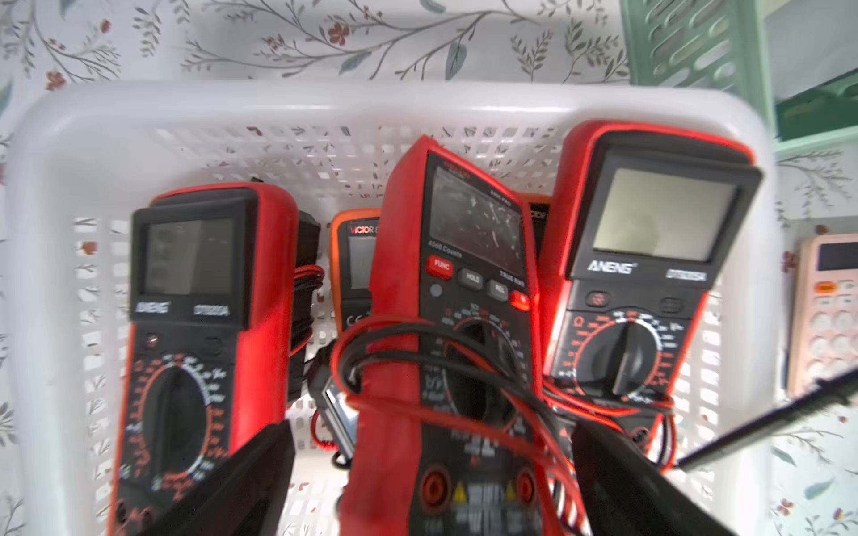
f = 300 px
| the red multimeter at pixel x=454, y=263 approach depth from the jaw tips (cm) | 5.1 |
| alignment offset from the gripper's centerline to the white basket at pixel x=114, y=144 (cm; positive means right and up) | [-14.3, +7.3] |
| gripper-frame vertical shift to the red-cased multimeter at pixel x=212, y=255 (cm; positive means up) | +2.9 |
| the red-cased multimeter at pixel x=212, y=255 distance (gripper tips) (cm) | 12.5 |
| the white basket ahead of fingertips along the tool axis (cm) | 8.4 |
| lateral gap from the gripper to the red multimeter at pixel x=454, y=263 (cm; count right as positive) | +1.1 |
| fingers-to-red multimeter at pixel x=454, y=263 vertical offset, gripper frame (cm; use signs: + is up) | +3.3 |
